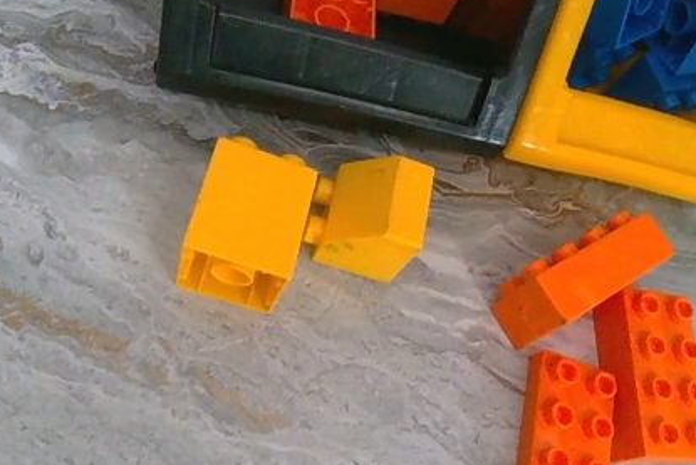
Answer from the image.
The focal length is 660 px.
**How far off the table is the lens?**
20.3 cm

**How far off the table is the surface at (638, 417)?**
1.8 cm

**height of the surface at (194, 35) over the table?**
4.0 cm

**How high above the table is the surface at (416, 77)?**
4.0 cm

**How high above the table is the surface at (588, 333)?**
0.0 cm

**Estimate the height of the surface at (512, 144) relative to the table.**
3.2 cm

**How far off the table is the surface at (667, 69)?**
3.6 cm

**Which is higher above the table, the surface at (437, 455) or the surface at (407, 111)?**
The surface at (407, 111)

